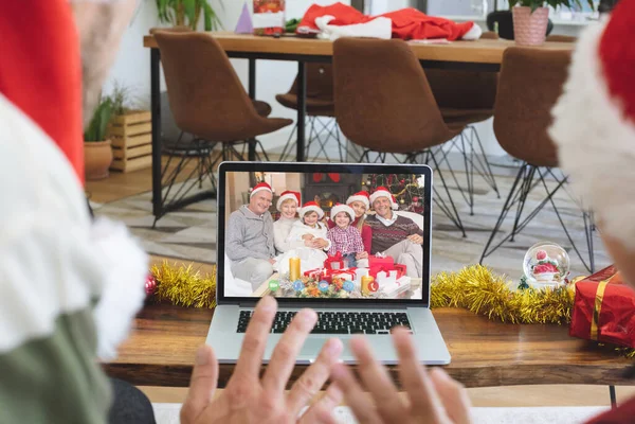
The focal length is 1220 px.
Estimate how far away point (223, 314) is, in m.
2.204
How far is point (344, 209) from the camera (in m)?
2.266
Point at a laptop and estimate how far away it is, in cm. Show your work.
Location: (327, 268)
Edge pixels: (217, 241), (429, 277)
Apparent size = √((429 − 217)² + (277 − 241)²) = 215 px
Actual size ≈ 39.6 cm
Depth = focal length × actual size / apparent size = 1220 × 39.6 / 215 = 224.7 cm
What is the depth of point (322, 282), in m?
2.242
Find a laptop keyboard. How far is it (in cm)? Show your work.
Location: (336, 321)
Edge pixels: (238, 321), (407, 321)
Apparent size = 407 − 238 = 169 px
Actual size ≈ 30.3 cm
Depth = focal length × actual size / apparent size = 1220 × 30.3 / 169 = 218.7 cm
